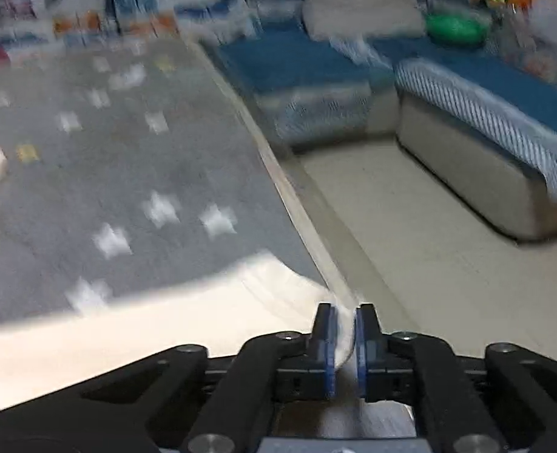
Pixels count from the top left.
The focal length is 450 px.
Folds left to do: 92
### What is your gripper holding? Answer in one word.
Cloth

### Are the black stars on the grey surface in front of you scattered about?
The stars are scattered about, but most of them are white, not black.

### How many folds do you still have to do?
I still have 92 folds to do.

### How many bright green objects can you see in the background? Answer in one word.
One

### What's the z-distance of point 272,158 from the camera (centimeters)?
32.9 cm.

